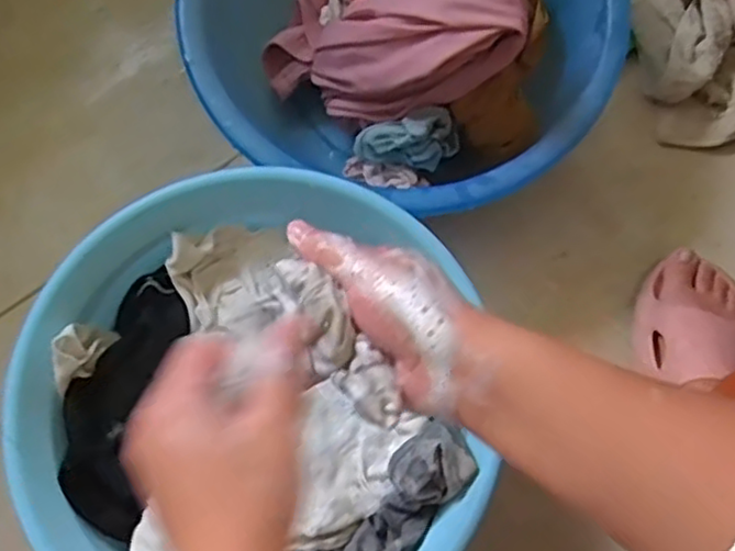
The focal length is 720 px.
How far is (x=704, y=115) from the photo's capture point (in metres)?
0.70

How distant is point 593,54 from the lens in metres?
0.59

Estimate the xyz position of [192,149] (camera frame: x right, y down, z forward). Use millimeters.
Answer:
(-173, -124, 716)

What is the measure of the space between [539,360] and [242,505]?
137 millimetres

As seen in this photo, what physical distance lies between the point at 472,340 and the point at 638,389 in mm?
73

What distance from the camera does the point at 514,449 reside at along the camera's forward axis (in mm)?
318

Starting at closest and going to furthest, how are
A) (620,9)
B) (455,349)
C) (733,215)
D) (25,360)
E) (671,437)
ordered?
(671,437), (455,349), (25,360), (620,9), (733,215)

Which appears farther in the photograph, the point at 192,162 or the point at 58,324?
the point at 192,162

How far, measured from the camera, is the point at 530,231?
26.13 inches

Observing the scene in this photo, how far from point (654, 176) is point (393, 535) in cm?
42.2

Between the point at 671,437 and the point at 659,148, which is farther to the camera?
the point at 659,148

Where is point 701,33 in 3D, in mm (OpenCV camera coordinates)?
(323, -234, 683)

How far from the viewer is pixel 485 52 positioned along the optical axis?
20.94 inches

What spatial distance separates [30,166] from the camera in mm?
719

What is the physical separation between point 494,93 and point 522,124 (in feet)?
0.12

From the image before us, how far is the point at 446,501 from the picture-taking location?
0.51m

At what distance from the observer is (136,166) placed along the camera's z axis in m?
0.72

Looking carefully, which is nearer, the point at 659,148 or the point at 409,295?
the point at 409,295

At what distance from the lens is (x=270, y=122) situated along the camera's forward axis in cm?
68.8

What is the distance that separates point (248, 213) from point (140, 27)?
0.31 meters

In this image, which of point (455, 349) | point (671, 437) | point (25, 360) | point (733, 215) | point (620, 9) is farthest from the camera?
point (733, 215)

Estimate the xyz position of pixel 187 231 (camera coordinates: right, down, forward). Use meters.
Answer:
(-0.140, -0.035, 0.564)

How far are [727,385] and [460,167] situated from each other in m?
0.29
